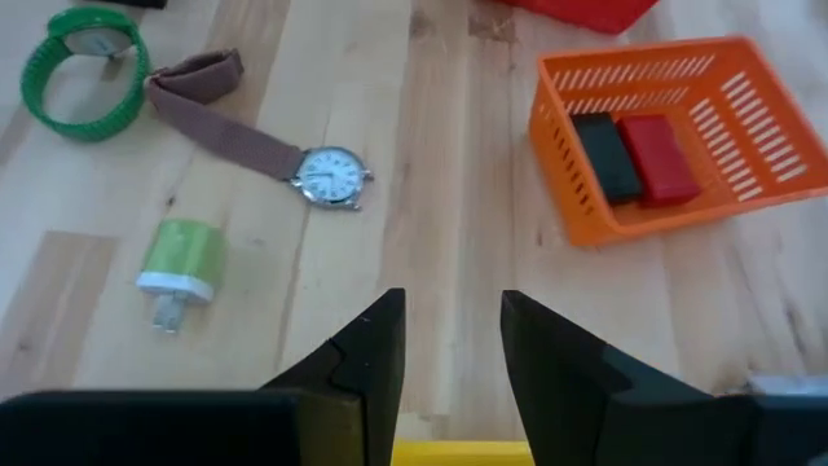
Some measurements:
Which is at a greater distance from the camera, the orange basket located at column 705, row 83 or the brown strap located at column 188, row 84? Reply in plain English.
Answer:
The orange basket is further away.
Camera distance of the red block located at column 670, row 187? Reply in plain English.
Answer:
Depth: 260 mm.
longest dimension the red block located at column 670, row 187
Reply in plain English.
Answer:
That's around 63 mm.
